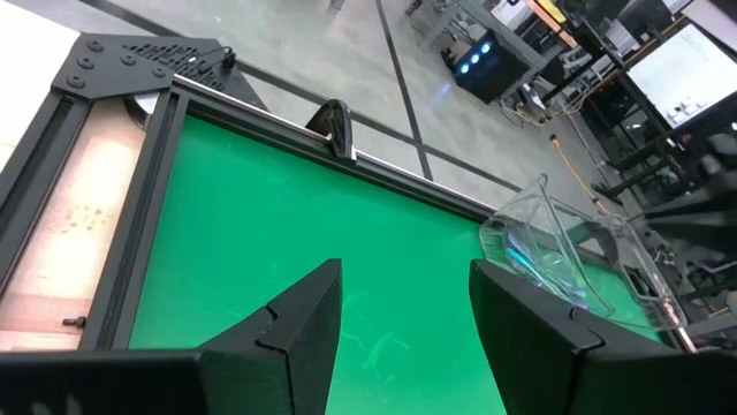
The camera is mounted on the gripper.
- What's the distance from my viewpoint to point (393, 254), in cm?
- 36.3 cm
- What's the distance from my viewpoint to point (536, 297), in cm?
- 7.8 cm
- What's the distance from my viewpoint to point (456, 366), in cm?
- 33.4 cm
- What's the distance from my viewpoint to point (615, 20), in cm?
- 347.5 cm
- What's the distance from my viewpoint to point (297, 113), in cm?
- 173.2 cm
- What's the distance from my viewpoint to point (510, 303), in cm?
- 8.0 cm
